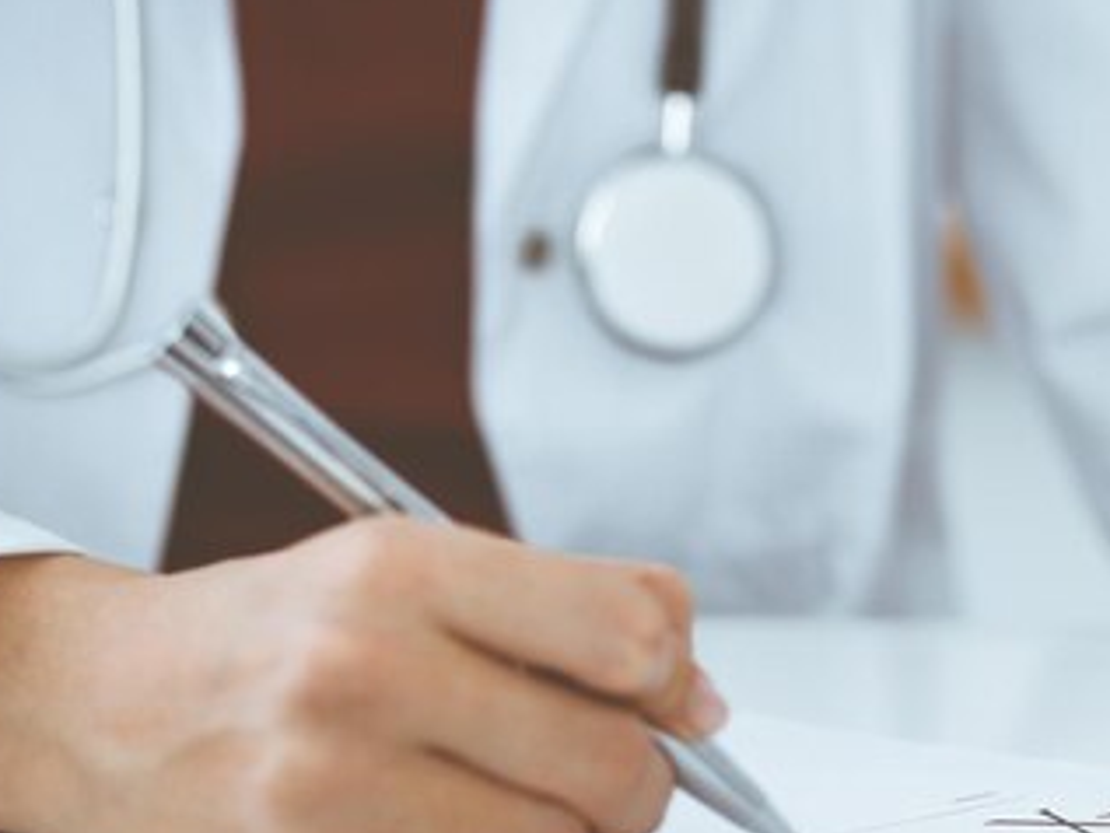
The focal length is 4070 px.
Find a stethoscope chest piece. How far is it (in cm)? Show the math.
Pixel: (674, 253)
Endpoints: (621, 162), (730, 341)
Apparent size = √((730 − 621)² + (341 − 162)²) = 210 px
Actual size ≈ 4.8 cm
Depth = focal length × actual size / apparent size = 4070 × 4.8 / 210 = 93.0 cm
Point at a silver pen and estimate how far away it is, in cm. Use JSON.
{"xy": [393, 495], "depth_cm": 68.5}
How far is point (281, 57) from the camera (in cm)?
94.1
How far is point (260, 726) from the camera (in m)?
0.64
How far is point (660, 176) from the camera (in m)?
0.93
